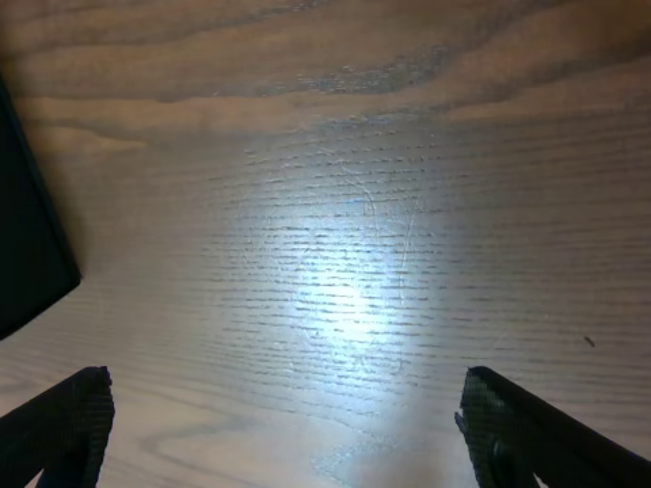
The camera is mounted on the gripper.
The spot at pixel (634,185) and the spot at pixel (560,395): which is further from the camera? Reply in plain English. Looking at the spot at pixel (634,185) and the spot at pixel (560,395), the one further back is the spot at pixel (560,395).
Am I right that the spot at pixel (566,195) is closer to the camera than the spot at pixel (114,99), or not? yes
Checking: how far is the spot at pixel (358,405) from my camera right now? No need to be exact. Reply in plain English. The scene depth at the spot at pixel (358,405) is 249 millimetres.
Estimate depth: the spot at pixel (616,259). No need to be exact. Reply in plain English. The spot at pixel (616,259) has a depth from the camera of 182 millimetres.
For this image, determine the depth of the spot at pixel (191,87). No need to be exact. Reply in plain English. Along the camera's viewing axis, the spot at pixel (191,87) is 196 millimetres out.
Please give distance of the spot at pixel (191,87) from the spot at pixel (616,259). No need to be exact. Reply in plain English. The distance from the spot at pixel (191,87) to the spot at pixel (616,259) is 191 millimetres.
